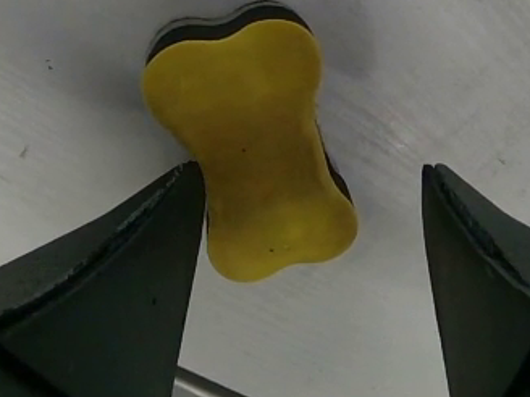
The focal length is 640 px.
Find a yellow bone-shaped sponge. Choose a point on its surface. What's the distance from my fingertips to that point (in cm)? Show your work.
Where the fingertips would meet: pixel (313, 178), depth: about 14.9 cm
Yellow bone-shaped sponge: pixel (249, 139), depth: about 15.1 cm
Ahead = object depth - fingertip depth = 15.1 - 14.9 = 0.2 cm
Right of the fingertips: about -1.5 cm
Down from the fingertips: about -0.9 cm
Straight-line distance = sqrt(ahead^2 + right^2 + down^2) = sqrt(0.2^2 + (-1.5)^2 + (-0.9)^2) = 1.8 cm
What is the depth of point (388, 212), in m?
0.194
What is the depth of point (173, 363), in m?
0.125
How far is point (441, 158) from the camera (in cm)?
18.8
